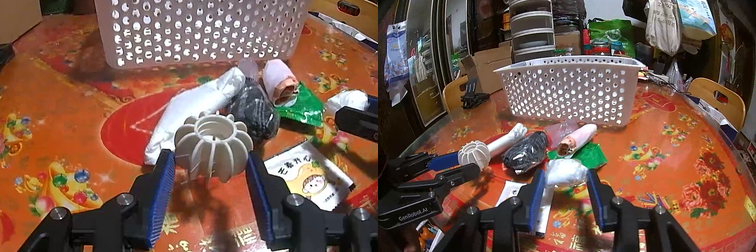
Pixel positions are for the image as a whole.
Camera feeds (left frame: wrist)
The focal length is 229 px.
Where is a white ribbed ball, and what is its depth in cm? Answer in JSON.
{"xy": [212, 149], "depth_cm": 11.2}
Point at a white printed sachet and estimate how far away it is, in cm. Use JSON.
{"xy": [312, 177], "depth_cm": 15.6}
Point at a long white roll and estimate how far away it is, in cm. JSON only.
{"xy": [193, 107], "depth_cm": 17.6}
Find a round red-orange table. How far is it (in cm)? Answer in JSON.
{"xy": [30, 130], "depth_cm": 18.0}
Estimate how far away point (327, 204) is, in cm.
13.6
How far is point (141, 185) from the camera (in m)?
0.09
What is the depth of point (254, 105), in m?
0.18
